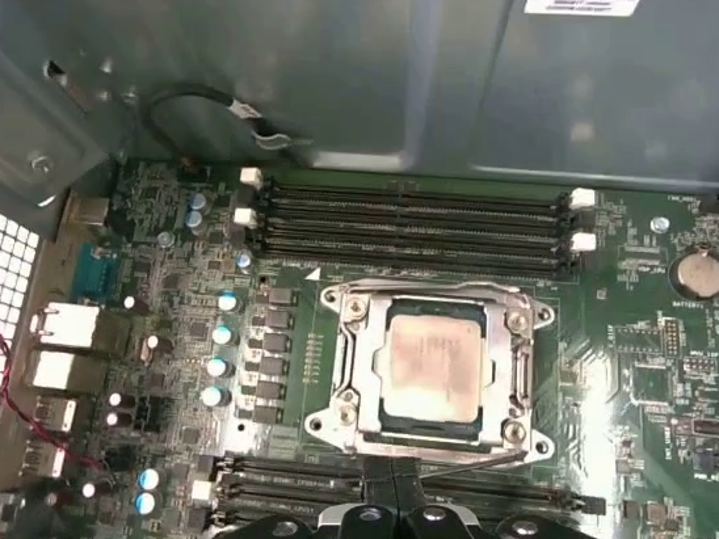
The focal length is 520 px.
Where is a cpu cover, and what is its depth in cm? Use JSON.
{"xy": [520, 353], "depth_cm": 21.9}
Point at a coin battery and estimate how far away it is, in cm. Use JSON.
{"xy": [701, 273], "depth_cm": 22.3}
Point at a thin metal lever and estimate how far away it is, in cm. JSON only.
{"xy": [500, 459], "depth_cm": 21.1}
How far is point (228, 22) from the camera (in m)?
0.170
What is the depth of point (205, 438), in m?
0.222
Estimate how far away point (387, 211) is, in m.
0.240
